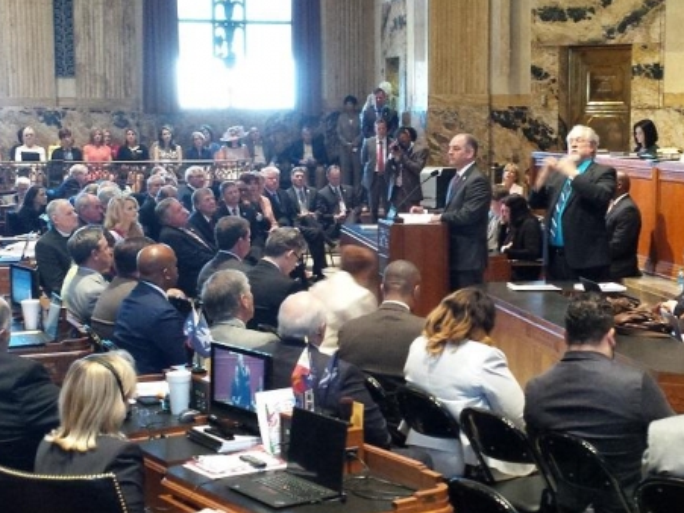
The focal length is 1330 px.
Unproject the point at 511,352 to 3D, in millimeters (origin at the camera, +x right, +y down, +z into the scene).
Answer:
(1028, 583, 7985)

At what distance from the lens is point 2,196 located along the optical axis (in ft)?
44.3

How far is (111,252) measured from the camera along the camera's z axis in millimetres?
7735

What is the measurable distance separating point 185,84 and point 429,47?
5.32 m

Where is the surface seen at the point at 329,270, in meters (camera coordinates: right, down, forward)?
(-0.12, 0.15, 13.80)

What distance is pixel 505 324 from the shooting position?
810cm

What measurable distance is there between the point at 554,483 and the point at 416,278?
1.50 metres

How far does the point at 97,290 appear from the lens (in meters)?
7.06

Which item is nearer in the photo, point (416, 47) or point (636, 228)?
point (636, 228)

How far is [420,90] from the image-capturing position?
51.8 ft

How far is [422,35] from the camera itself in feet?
52.2

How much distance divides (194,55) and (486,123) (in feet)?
19.5

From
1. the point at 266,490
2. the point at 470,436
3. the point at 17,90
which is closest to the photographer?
the point at 266,490

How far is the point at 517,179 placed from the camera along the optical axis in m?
13.5

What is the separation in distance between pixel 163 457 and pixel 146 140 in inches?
566

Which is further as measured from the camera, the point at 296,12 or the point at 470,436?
the point at 296,12

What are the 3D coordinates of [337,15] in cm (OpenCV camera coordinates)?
(-6, -349, 1933)

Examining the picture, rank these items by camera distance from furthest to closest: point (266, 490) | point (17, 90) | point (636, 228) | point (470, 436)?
point (17, 90)
point (636, 228)
point (470, 436)
point (266, 490)

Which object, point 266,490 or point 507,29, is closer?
point 266,490

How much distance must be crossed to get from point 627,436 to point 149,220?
6951 millimetres

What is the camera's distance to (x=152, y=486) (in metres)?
4.56

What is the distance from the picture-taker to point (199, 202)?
993 cm

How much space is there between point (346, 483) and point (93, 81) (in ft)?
49.3
